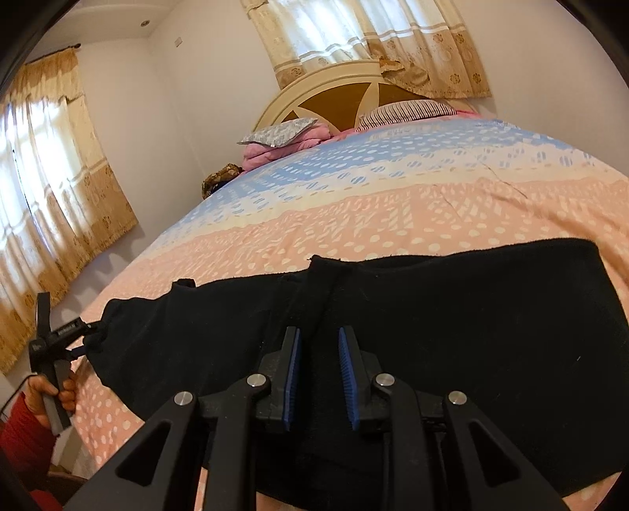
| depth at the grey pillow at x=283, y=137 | 122.1 centimeters. |
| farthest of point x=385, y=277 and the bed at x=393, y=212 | The bed at x=393, y=212. |
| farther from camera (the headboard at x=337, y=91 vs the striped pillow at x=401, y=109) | The headboard. |
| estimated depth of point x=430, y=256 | 14.1 centimeters. |
